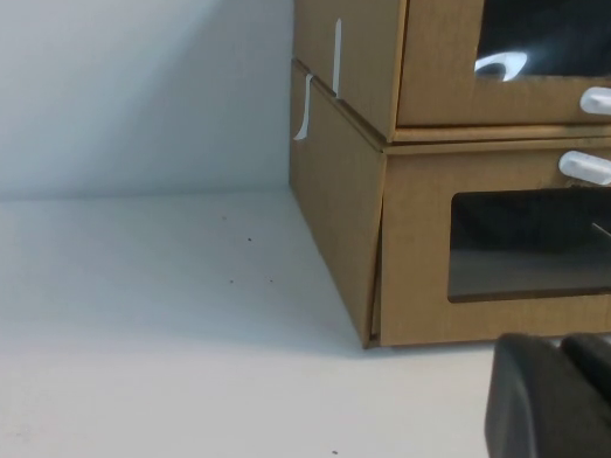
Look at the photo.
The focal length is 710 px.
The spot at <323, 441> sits 39.6cm from the camera.
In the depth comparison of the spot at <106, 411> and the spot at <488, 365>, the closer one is the spot at <106, 411>.
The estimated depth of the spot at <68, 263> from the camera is 59.4cm.
